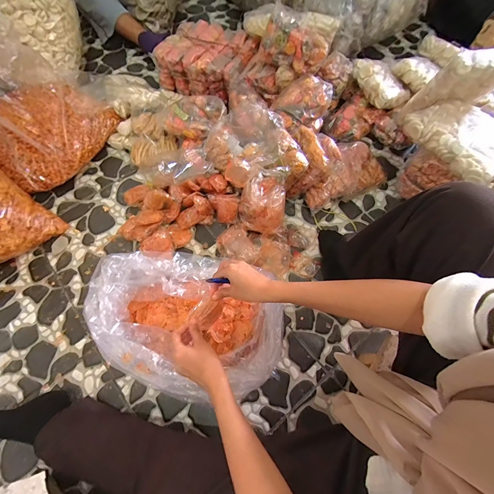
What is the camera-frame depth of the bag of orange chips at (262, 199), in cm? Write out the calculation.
Edges: (262, 172), (262, 234)
Actual size parallel to the image plane ≈ 16.5 cm
Size in the image = 234 − 172 = 62 px
Focal length ≈ 270 px
Depth = focal length × actual size / size in the image = 270 × 16.5 / 62 = 71.9 cm
